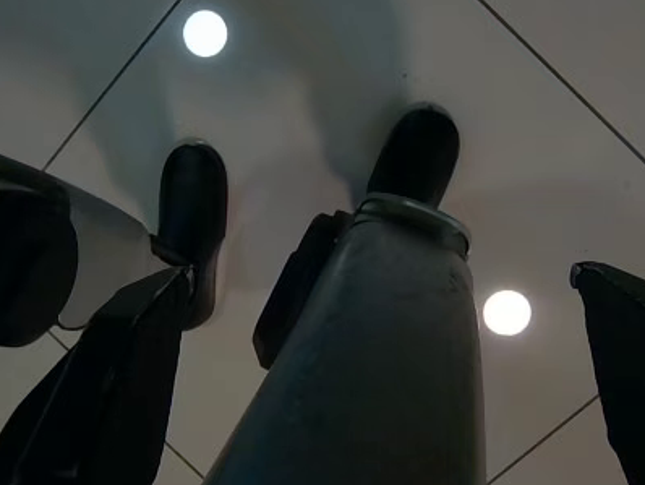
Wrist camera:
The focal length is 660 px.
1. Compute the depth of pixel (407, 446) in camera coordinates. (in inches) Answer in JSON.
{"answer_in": 5.4}
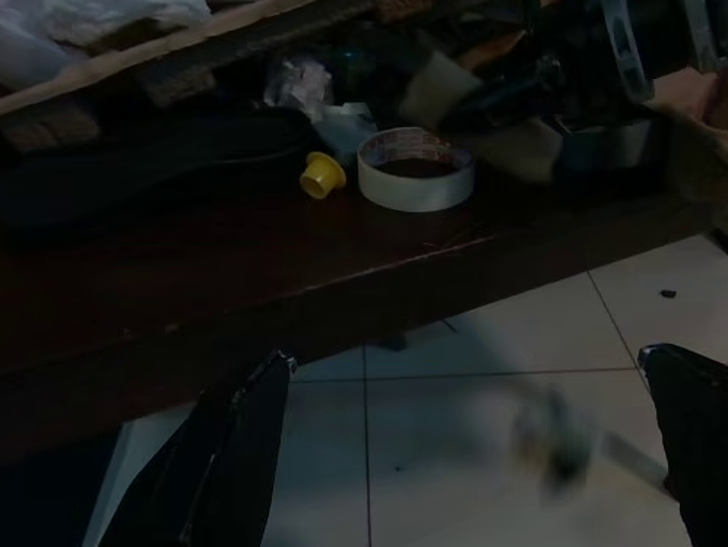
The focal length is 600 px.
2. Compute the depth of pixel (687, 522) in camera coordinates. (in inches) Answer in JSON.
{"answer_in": 3.4}
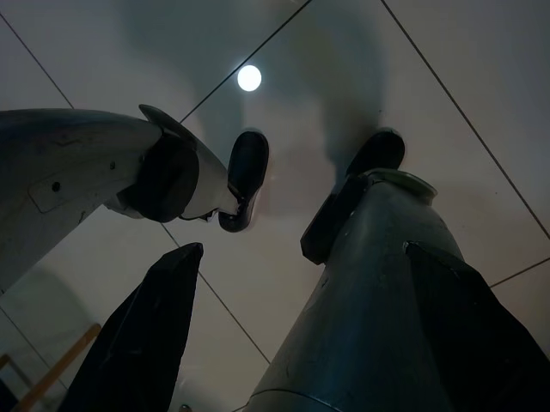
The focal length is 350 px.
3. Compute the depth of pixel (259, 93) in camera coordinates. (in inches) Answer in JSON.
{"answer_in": 24.5}
